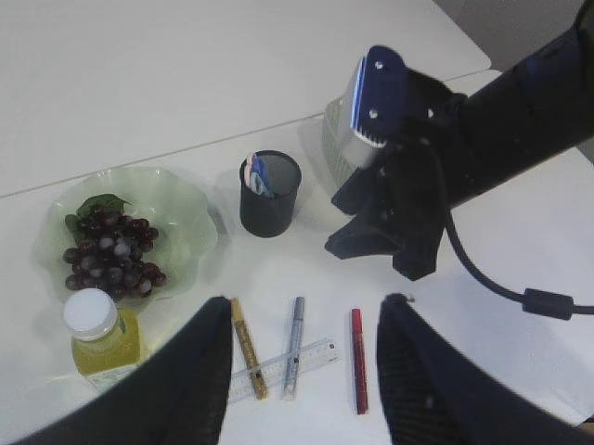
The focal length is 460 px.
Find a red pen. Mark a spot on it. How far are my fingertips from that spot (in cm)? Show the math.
Where the fingertips would meet: at (306, 328), depth ≈ 12.0 cm
Red pen: at (355, 314), depth ≈ 61.8 cm
Forward = object depth - fingertip depth = 61.8 - 12.0 = 49.8 cm
Right of the fingertips ≈ 7.6 cm
Down from the fingertips ≈ 11.3 cm
Straight-line distance = √(forward² + right² + down²) = √(49.8² + 7.6² + 11.3²) = 51.6 cm
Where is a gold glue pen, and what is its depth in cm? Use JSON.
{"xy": [239, 324], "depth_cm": 59.0}
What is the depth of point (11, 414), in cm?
51.1
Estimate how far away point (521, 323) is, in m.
0.65
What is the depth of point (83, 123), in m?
0.77
